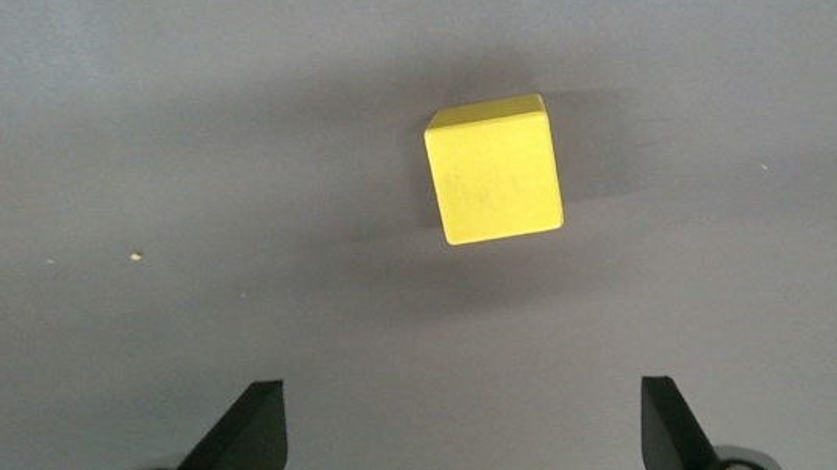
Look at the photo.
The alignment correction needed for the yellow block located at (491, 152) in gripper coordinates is 0.7 cm to the right and 5.7 cm up.
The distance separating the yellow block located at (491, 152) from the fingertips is 10.5 cm.
